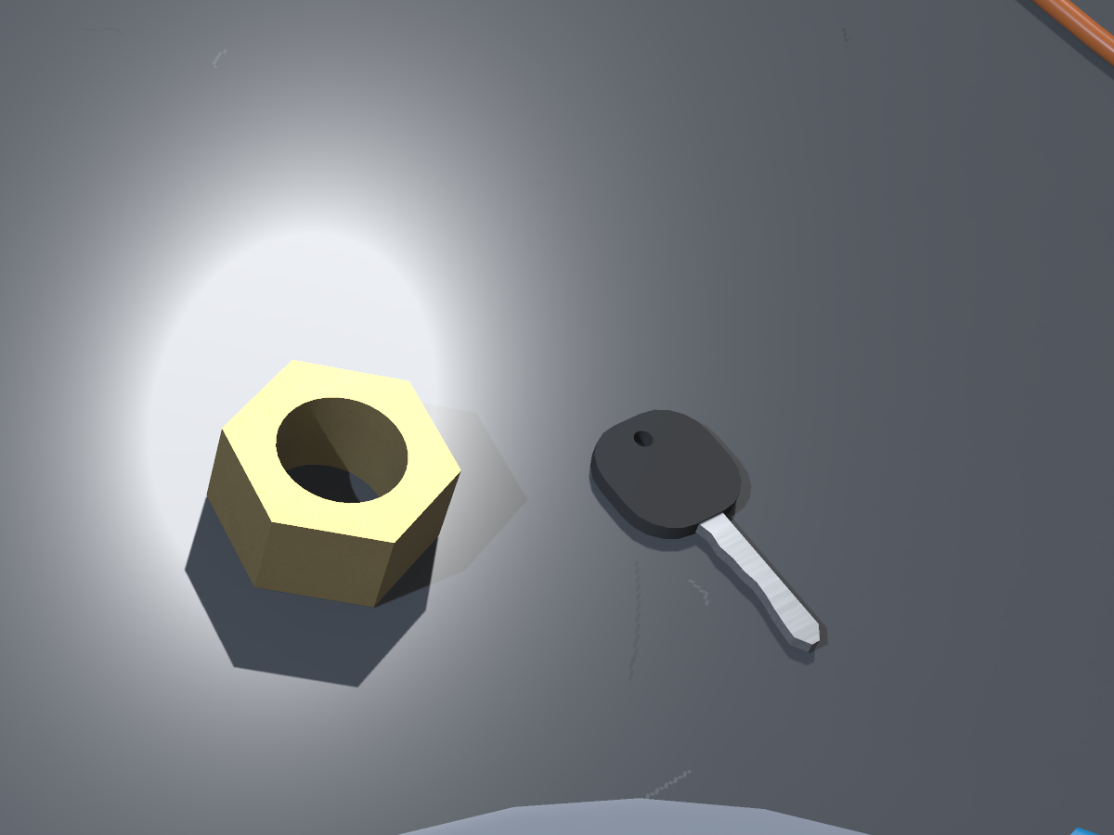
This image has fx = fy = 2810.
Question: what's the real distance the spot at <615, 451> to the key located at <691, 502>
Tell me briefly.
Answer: Around 1.8 centimeters, point to point.

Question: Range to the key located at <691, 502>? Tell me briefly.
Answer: About 54.6 centimeters.

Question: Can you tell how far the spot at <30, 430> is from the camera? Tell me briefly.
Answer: About 52.4 centimeters from the camera.

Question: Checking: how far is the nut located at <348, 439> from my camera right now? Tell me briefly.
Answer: Roughly 52.9 centimeters from the viewpoint.

